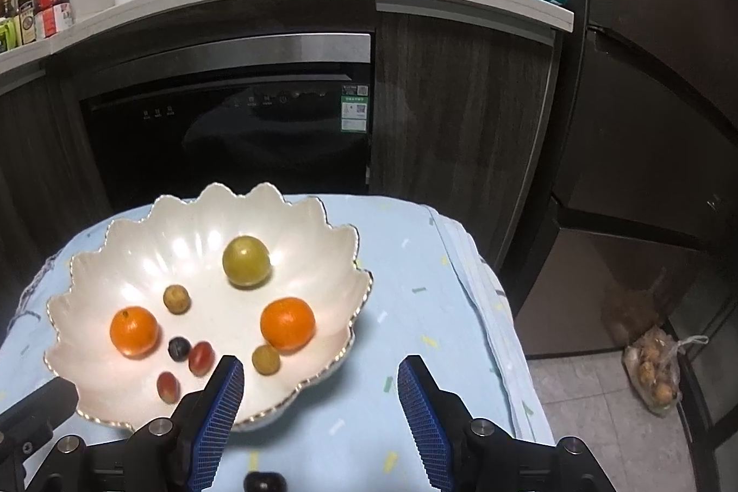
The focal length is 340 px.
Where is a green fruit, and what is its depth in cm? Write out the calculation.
Pixel: (244, 258)
Opposite edges: (240, 236), (252, 286)
Span in the image = √((252 − 240)² + (286 − 236)²) = 51 px
Physical span ≈ 4.8 cm
Distance = focal length × physical span ÷ span in the image = 340 × 4.8 ÷ 51 = 32.0 cm
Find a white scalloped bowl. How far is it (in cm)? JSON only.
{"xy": [178, 246], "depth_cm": 34.6}
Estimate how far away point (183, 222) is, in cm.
35.0
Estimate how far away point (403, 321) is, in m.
0.29
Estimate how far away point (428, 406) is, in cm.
8.7
